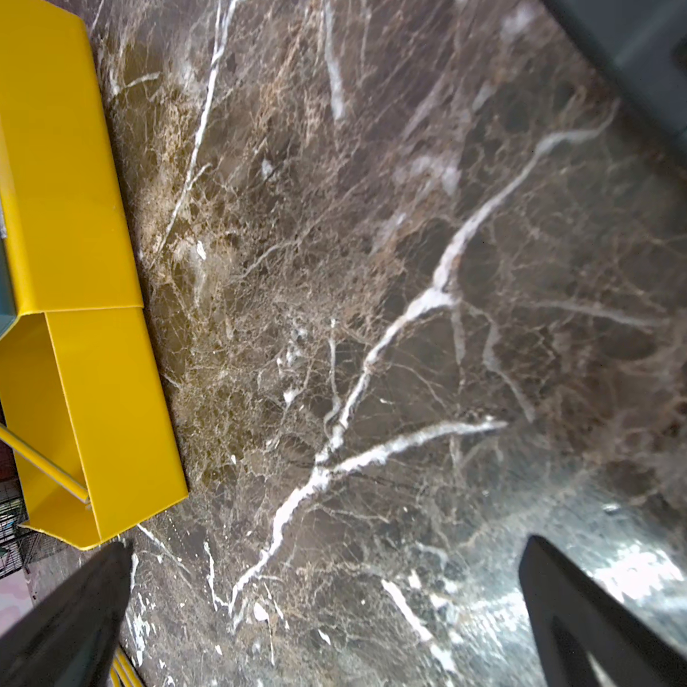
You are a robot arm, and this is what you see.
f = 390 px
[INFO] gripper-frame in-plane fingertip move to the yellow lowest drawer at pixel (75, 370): Left: 5.9 inches / down: 1.2 inches
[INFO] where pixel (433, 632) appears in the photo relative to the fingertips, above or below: Below
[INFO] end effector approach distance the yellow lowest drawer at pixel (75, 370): 5.5 inches
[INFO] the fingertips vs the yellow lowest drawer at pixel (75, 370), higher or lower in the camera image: Lower
